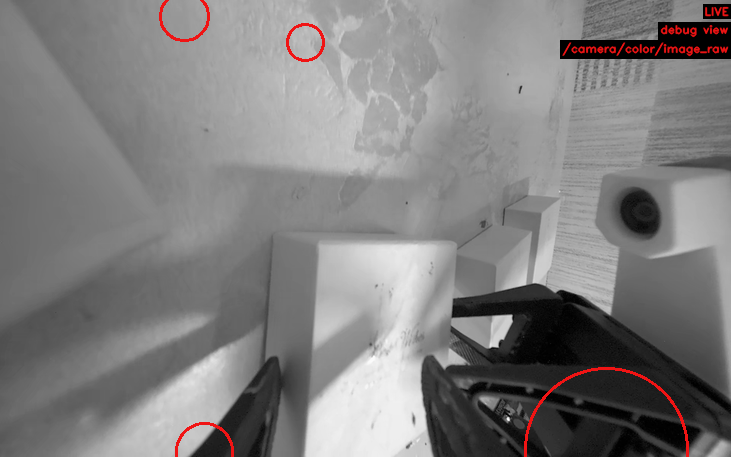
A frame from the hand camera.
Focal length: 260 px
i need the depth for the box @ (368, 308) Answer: 9.7 cm
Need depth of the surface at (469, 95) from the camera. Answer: 19.9 cm
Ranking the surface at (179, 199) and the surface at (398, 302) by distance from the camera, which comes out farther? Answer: the surface at (398, 302)
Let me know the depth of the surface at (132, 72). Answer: 7.0 cm
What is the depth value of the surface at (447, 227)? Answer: 20.6 cm
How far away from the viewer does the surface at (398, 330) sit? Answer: 11.0 cm
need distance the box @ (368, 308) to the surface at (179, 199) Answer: 7.4 cm
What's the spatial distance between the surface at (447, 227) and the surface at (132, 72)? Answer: 19.8 cm
